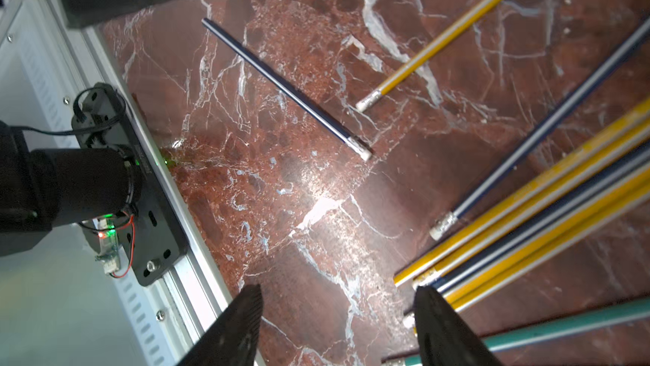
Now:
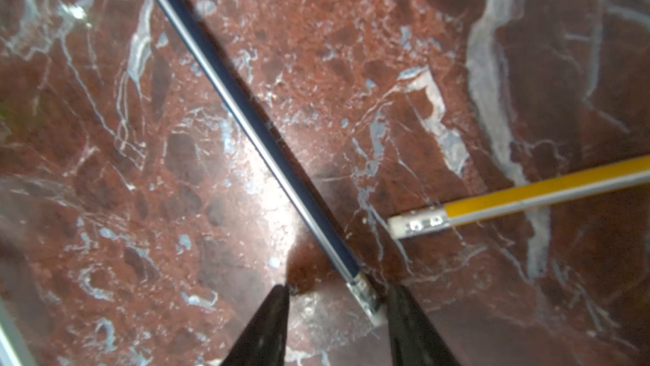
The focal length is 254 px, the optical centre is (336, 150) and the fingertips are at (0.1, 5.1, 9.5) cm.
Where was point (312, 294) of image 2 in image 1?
[336, 163]
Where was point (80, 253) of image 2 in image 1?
[230, 188]
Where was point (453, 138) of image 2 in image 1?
[372, 57]
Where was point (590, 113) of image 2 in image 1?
[425, 17]
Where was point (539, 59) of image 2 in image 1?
[394, 8]
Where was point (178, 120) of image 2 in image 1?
[261, 104]
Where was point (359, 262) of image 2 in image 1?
[351, 134]
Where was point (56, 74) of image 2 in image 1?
[213, 107]
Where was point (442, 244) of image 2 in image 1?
[387, 108]
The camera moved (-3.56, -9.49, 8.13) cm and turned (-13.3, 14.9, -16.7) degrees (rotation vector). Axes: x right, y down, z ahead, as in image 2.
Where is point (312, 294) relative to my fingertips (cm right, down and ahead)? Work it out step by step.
Same point in image 1: (336, 163)
Lens distortion: small
With the camera's turn undone = (336, 163) rotated by (13.3, -14.9, 16.7) degrees = (273, 93)
Parallax in y = 93 - 294 = -201 px
Pixels from centre = 93 - 150 = -57 px
Depth = (focal length * move down - pixels from centre * move ahead) / parallax = (254 * (-9.49) - (-57) * 8.13) / (-201) = (-2410.46 - (-463.41)) / (-201) = -1947.05 / (-201) = 9.7 cm
Right of the camera ~ -0.9 cm
Down from the camera ~ 5.2 cm
Offset = (right, down, depth) - fingertips = (-0.9, 5.2, 9.7) - (0.1, 5.1, 9.5) = (-1.0, 0.1, 0.2) cm
Would closing now pinch that exact spot? yes
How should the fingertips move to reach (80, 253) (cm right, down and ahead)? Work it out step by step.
Same point in image 1: (230, 188)
Lens distortion: small
With the camera's turn undone = (230, 188) rotated by (13.3, -14.9, 16.7) degrees = (142, 82)
Parallax in y = 82 - 253 = -171 px
Pixels from centre = 82 - 150 = -68 px
Depth = (focal length * move down - pixels from centre * move ahead) / parallax = (254 * (-9.49) - (-68) * 8.13) / (-171) = (-2410.46 - (-552.84)) / (-171) = -1857.62 / (-171) = 10.9 cm
Right of the camera ~ -11.0 cm
Down from the camera ~ 4.1 cm
Offset = (right, down, depth) - fingertips = (-11.0, 4.1, 10.9) - (0.1, 5.1, 9.5) = (-11.1, -1.0, 1.4) cm
Would closing now pinch that exact spot? no
